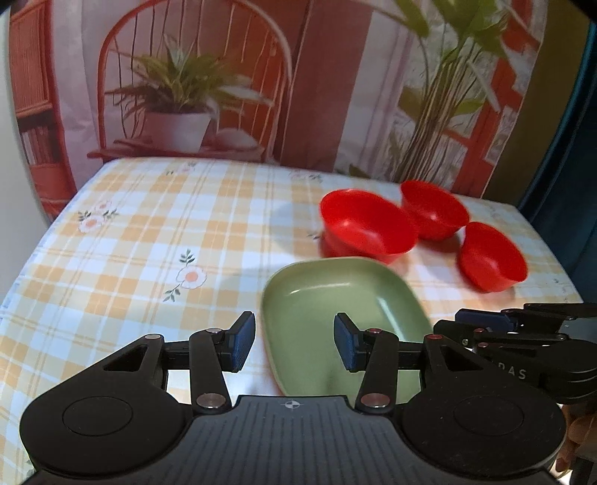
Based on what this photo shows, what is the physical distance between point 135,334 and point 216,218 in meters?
0.163

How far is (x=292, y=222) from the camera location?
1.073ft

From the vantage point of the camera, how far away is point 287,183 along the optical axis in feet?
1.285

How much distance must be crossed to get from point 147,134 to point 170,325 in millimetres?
419

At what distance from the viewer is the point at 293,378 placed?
0.606ft

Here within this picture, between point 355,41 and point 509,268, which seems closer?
point 509,268

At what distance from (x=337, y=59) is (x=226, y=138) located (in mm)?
242

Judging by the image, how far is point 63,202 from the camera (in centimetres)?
56.1

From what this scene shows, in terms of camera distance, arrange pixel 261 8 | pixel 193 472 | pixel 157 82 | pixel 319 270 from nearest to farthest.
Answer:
pixel 193 472, pixel 319 270, pixel 261 8, pixel 157 82

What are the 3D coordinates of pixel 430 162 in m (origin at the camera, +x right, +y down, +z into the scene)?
(0.274, -0.165, 0.488)

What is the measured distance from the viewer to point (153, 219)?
0.983 ft

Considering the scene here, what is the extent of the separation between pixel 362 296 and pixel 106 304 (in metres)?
0.233

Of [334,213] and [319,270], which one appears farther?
[334,213]

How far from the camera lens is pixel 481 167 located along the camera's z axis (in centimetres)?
47.9

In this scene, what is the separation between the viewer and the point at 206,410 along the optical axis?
0.055 meters

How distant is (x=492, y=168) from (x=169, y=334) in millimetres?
648

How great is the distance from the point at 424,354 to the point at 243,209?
0.283 meters

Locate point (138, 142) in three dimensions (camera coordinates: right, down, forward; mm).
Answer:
(-304, -208, 474)

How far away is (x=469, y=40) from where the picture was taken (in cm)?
30.8

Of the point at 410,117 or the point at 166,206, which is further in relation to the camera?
the point at 410,117

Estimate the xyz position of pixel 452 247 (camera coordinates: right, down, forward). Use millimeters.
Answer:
(218, 0, 336)

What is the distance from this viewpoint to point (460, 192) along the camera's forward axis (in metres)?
0.520

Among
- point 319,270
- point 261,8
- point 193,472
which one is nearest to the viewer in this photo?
point 193,472
